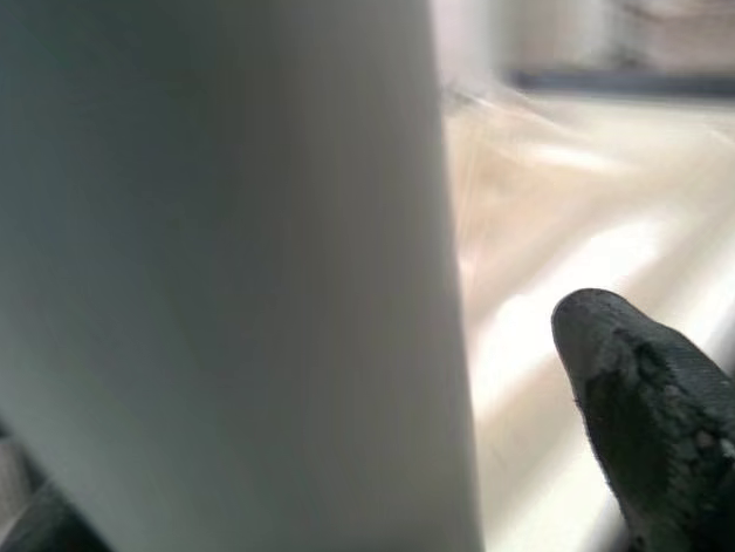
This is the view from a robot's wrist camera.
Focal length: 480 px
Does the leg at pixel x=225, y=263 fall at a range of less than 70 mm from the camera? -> yes
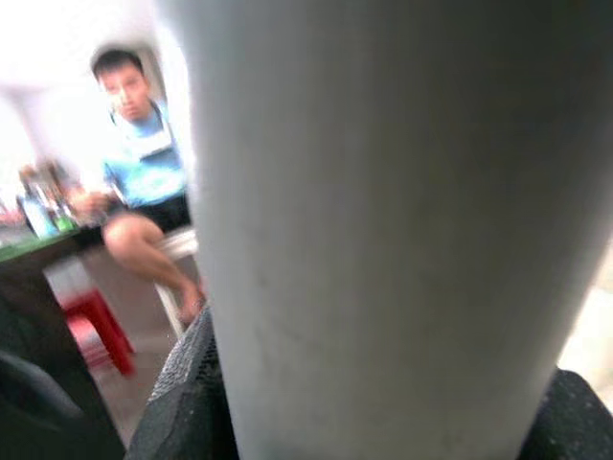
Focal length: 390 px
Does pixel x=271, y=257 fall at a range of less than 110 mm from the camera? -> yes
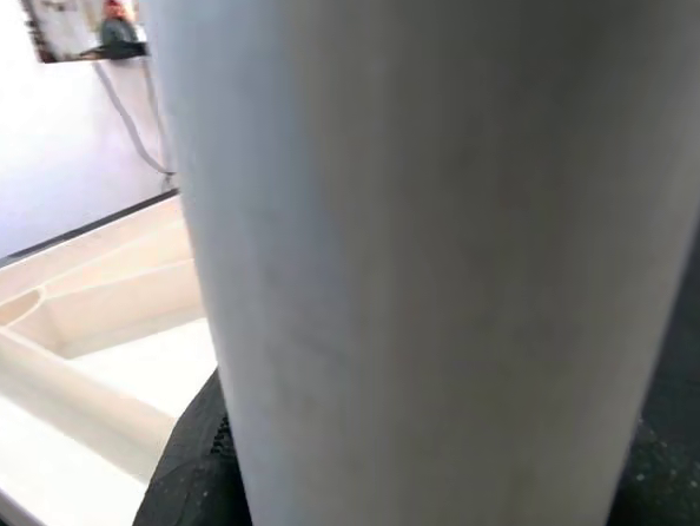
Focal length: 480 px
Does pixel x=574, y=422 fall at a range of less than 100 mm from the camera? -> yes
